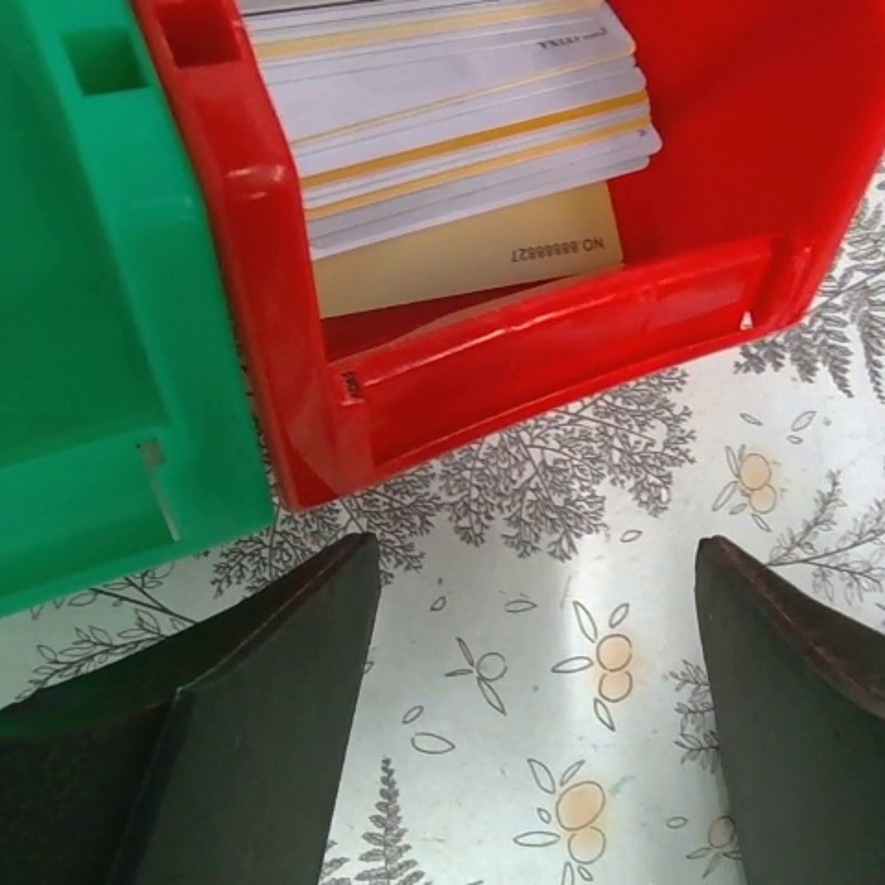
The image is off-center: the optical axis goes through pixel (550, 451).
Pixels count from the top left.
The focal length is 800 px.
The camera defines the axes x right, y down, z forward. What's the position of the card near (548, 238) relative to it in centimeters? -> 0.0, -5.0, 18.5
